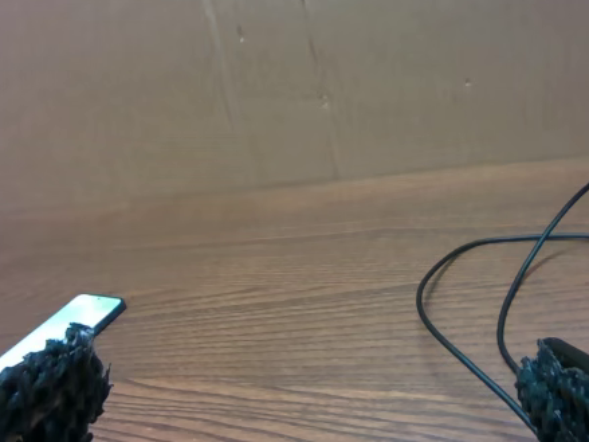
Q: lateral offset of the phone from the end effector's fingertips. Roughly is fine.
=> 25 centimeters to the left
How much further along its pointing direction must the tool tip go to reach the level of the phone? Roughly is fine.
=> 29 centimeters
